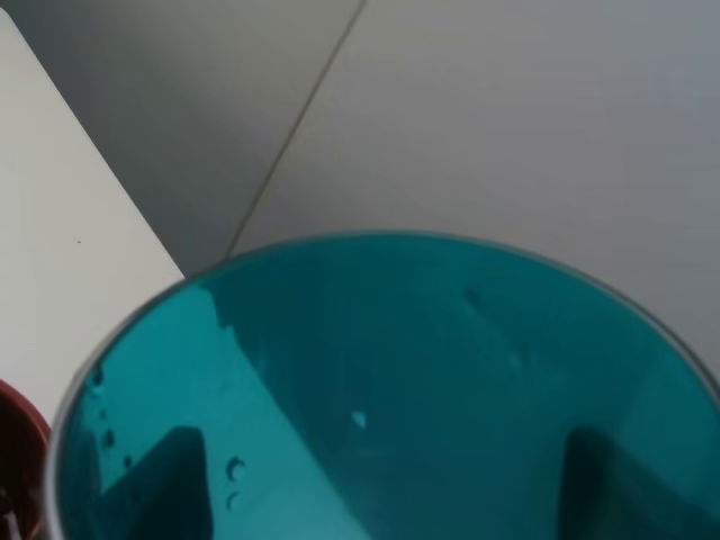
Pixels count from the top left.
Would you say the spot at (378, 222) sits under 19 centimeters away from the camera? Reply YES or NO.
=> NO.
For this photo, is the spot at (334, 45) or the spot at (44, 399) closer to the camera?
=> The spot at (44, 399).
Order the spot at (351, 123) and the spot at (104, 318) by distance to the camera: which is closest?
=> The spot at (104, 318).
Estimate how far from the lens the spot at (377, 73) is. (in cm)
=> 40.9 centimeters.
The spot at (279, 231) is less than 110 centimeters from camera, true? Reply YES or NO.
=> YES.
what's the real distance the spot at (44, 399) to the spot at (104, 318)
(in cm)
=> 6.0 centimeters.
